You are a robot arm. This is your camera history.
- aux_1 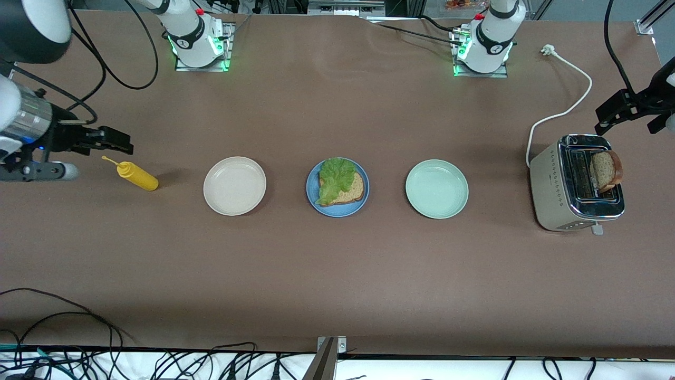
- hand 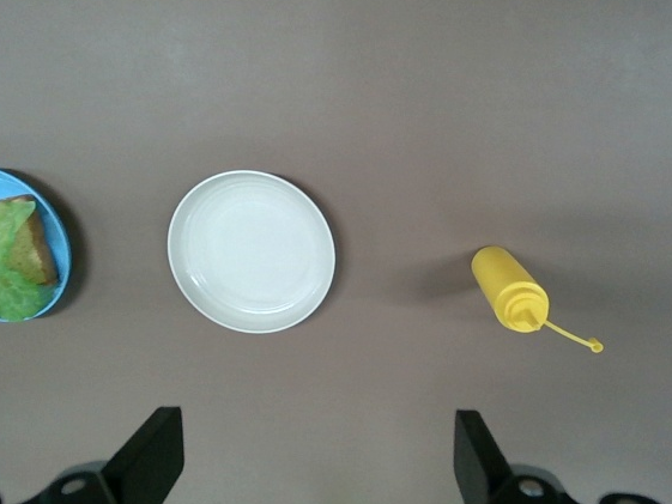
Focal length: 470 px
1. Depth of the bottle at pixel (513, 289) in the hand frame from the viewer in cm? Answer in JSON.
{"value_cm": 40.6}
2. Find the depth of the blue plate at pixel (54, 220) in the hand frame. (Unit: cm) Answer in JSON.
{"value_cm": 57.3}
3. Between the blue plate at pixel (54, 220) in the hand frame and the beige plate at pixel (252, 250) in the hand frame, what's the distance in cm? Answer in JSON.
{"value_cm": 24.4}
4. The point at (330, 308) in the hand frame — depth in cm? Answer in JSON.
{"value_cm": 57.9}
